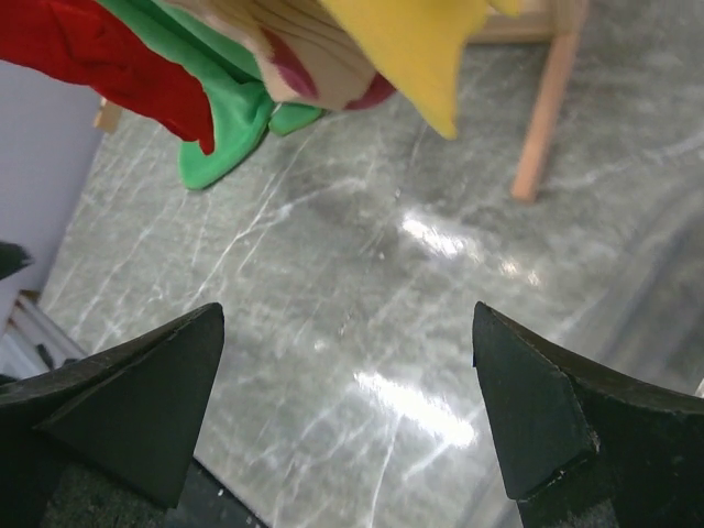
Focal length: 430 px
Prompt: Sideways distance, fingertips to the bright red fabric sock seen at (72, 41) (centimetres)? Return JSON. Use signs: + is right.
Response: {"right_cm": -14.8}

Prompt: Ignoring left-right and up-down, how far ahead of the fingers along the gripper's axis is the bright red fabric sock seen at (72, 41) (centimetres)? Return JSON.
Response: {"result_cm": 15.1}

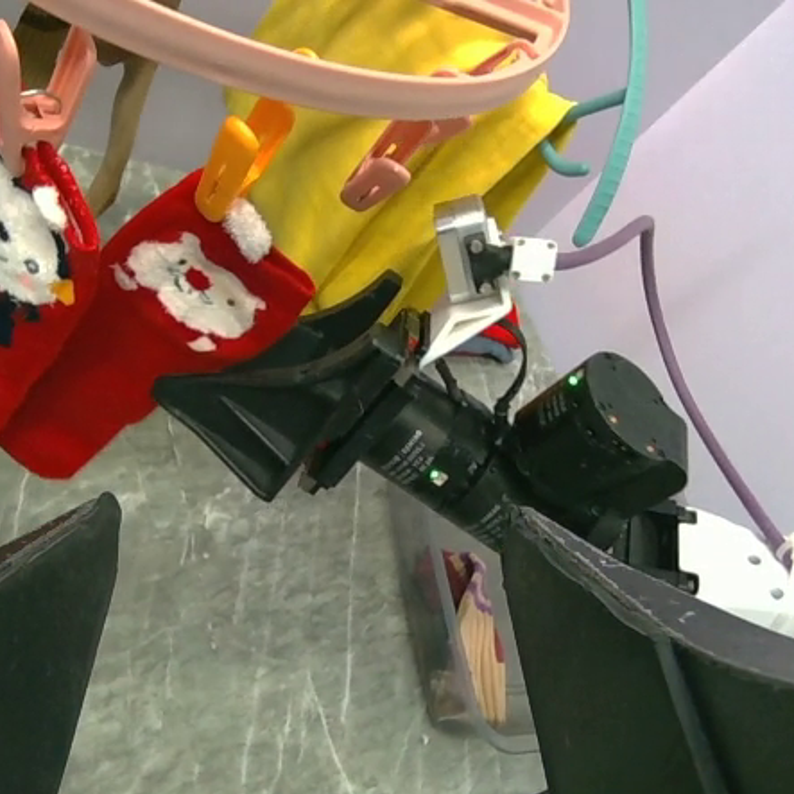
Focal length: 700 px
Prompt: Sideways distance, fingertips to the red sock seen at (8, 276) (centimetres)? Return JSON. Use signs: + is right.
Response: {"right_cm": -12.5}

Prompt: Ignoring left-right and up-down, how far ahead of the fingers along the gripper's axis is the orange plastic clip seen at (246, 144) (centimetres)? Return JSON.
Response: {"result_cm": 15.4}

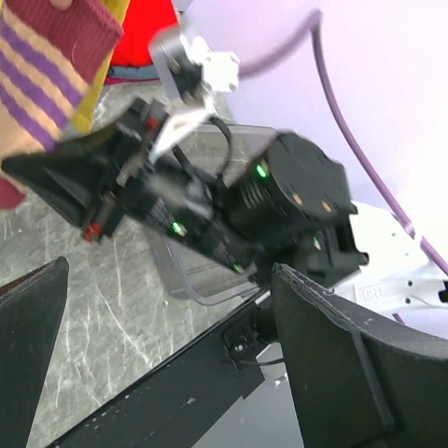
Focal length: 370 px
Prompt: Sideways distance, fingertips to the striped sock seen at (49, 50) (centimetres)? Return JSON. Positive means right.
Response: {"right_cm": -8.1}

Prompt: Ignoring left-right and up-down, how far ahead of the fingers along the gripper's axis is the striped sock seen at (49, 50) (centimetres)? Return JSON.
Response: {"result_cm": 14.8}

